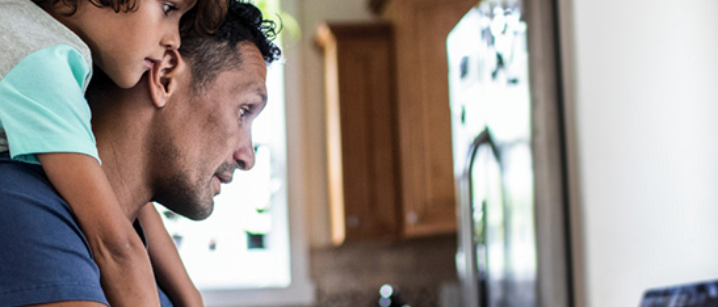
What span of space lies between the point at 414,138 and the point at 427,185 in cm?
22

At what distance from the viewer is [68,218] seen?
1.08m

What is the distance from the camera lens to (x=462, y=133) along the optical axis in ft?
12.0

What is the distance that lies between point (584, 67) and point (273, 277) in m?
2.98

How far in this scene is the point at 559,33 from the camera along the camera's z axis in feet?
9.57

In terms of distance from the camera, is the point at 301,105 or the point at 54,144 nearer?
the point at 54,144

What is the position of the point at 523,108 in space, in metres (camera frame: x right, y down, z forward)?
(0.41, -0.11, 2.96)

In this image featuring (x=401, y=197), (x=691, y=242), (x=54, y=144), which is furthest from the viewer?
(x=401, y=197)

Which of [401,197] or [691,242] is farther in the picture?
[401,197]

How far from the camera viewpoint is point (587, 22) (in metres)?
2.80

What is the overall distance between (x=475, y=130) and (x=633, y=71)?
2.46 ft

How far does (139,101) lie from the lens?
4.48ft

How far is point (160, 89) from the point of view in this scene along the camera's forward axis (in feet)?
4.48

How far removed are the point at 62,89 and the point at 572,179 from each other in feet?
6.17

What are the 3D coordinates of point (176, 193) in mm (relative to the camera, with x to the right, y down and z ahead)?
(-217, 48, 1390)

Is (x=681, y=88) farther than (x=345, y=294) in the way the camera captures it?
No

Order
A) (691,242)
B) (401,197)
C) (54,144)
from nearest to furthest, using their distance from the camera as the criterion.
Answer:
1. (54,144)
2. (691,242)
3. (401,197)

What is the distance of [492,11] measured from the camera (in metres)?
3.25

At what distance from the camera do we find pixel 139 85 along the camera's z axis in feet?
4.46

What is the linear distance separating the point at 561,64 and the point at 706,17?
0.35m

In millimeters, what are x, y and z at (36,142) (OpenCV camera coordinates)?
(-300, -10, 1085)

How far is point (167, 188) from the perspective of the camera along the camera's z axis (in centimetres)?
139

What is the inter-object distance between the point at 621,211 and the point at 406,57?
7.96ft
